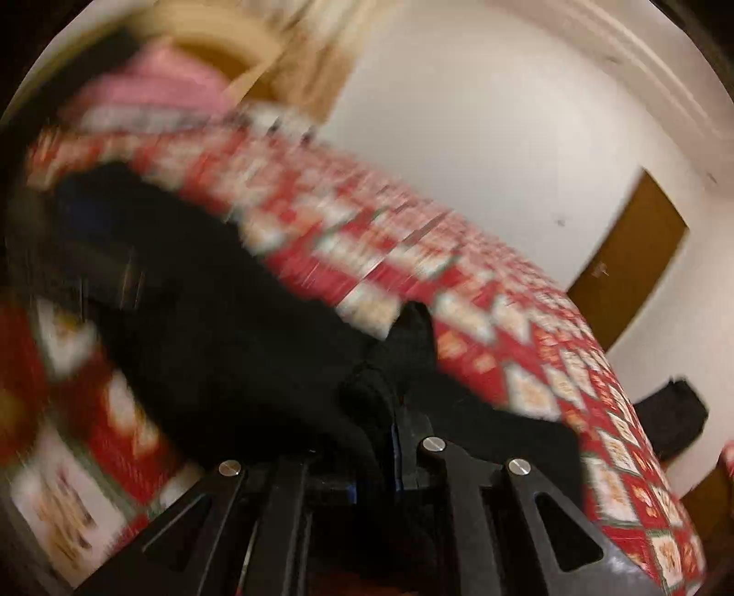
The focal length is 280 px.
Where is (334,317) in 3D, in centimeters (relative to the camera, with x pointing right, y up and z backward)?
(-2.6, -0.2, -20.3)

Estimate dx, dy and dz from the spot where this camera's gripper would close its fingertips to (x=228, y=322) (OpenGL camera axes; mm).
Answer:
(-84, 32, -21)

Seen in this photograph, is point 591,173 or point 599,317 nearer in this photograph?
point 591,173

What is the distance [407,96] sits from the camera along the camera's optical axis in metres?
1.676

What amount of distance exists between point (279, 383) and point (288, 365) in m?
0.015

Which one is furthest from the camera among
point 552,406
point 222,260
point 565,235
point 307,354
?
point 565,235

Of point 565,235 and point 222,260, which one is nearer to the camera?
point 222,260

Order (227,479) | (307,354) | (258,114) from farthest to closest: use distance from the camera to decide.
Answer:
(258,114)
(307,354)
(227,479)

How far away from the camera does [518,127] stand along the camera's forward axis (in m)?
1.627

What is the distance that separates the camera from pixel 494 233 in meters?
2.065

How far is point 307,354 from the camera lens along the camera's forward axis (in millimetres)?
156

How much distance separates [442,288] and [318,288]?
7.83 inches

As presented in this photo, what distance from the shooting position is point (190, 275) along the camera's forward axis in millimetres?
161

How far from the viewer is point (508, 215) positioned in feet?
6.488

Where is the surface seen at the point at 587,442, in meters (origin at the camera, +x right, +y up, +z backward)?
(0.246, -0.145, -0.225)

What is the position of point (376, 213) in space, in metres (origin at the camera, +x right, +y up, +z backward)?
(0.012, 0.211, -0.560)

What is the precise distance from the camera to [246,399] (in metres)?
0.119

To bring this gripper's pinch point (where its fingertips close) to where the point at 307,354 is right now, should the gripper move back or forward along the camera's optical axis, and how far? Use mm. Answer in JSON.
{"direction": "forward", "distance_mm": 27}

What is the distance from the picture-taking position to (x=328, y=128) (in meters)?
1.866

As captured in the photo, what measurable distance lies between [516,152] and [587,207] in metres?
0.789

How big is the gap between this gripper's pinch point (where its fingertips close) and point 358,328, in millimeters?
87

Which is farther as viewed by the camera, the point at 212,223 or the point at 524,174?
the point at 524,174

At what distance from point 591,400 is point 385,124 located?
2.187m

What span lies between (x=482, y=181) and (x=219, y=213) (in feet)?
7.065

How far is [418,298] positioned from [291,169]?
16.99 inches

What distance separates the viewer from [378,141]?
188.8 cm

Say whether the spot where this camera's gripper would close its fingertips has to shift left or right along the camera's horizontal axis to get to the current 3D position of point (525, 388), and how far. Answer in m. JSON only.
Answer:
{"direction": "right", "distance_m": 0.166}
